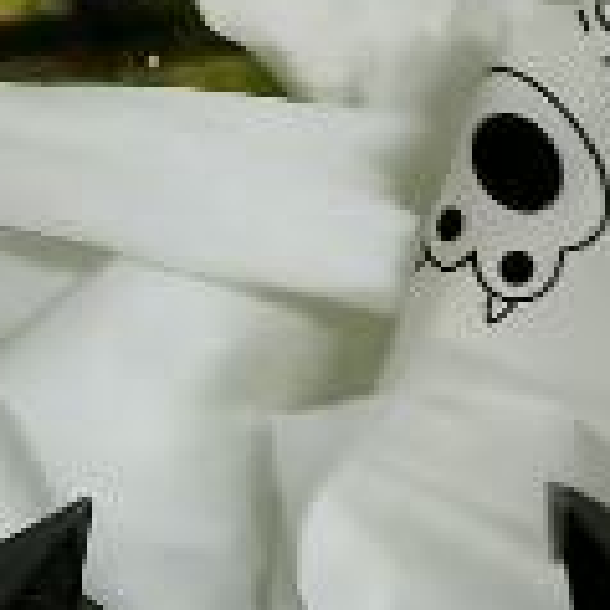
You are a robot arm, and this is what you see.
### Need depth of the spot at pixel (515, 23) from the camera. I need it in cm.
27.6 centimeters

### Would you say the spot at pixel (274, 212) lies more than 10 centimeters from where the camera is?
yes

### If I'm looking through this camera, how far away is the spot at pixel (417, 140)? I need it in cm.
28.7 centimeters

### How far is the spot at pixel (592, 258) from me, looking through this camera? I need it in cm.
28.1 centimeters

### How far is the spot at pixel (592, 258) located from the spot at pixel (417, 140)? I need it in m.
0.048 meters

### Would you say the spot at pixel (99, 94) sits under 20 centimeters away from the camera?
no

